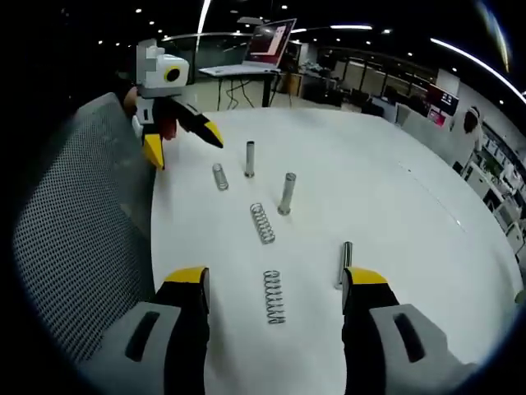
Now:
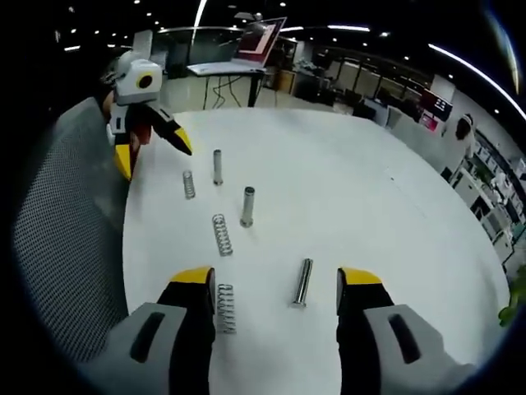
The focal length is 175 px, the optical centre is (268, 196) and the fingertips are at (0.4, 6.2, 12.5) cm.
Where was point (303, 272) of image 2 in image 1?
[344, 255]
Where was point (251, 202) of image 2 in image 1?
[291, 188]
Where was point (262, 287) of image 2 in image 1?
[307, 271]
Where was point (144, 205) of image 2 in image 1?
[173, 199]
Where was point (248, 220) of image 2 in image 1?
[286, 208]
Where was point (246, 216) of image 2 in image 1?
[284, 203]
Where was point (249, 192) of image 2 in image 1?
[291, 177]
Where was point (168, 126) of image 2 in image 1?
[196, 119]
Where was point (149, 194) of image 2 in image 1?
[179, 189]
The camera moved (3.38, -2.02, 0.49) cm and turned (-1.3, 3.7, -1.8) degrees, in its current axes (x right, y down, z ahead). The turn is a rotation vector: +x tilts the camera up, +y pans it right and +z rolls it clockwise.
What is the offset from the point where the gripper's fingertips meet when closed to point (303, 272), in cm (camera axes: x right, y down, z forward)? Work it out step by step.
In image 1: (344, 255)
Lens distortion: too large to triangulate
Depth: about 18.2 cm
Right of the camera: about 4.0 cm
Down from the camera: about 8.7 cm
Offset = (right, down, depth) - fingertips = (4.0, 8.7, 18.2) - (0.4, 6.2, 12.5) = (3.6, 2.5, 5.7) cm
Would the fingertips close on that exact spot? no
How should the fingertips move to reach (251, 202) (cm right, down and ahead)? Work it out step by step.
In image 1: (291, 188)
Lens distortion: small
Without the rotation = (291, 188) rotated by (1.3, -3.7, 1.8) degrees = (280, 185)
Disparity in x = 280 - 251 = 29 px
Pixels from centre = 280 - 268 = 12 px
Depth = (focal length * move right - pixels from centre * move ahead) / disparity = (175 * 3.38 - 12 * 0.49) / 29 = (591.5 - 5.88) / 29 = 585.62 / 29 = 20.2 cm
Right of the camera = (x - centre x) * depth / focal length = (251 - 268) * 20.2 / 175 = -2.0 cm
Down from the camera = (y - centre y) * depth / focal length = (202 - 196) * 20.2 / 175 = 0.7 cm
Offset = (right, down, depth) - fingertips = (-2.0, 0.7, 20.2) - (0.4, 6.2, 12.5) = (-2.4, -5.5, 7.7) cm
Would the fingertips close on that exact spot? no
